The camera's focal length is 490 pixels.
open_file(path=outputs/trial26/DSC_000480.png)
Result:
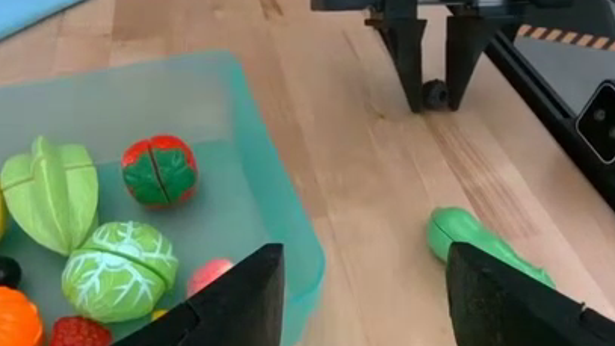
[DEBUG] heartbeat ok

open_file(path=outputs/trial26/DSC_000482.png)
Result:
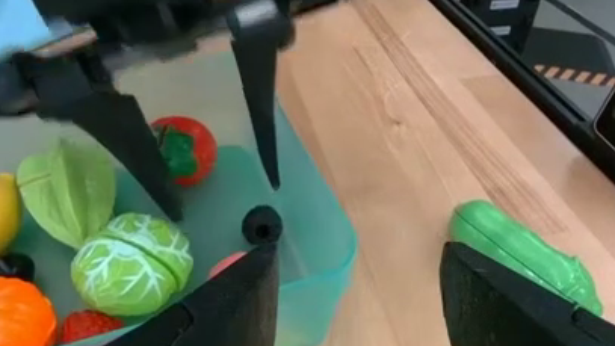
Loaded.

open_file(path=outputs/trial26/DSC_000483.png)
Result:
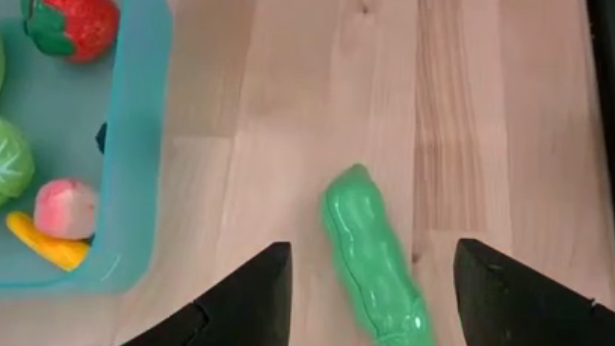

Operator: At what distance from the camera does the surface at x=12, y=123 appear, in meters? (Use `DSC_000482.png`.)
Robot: 0.297
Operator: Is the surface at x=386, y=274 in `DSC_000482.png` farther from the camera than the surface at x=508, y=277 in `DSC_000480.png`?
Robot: yes
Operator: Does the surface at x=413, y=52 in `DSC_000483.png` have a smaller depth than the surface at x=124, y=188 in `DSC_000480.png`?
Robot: yes
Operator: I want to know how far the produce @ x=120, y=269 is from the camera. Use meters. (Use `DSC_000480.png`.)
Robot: 0.229
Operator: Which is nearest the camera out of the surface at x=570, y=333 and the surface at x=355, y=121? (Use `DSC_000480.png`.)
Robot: surface at x=570, y=333
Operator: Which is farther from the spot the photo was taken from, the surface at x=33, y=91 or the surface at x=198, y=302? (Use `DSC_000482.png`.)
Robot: surface at x=33, y=91
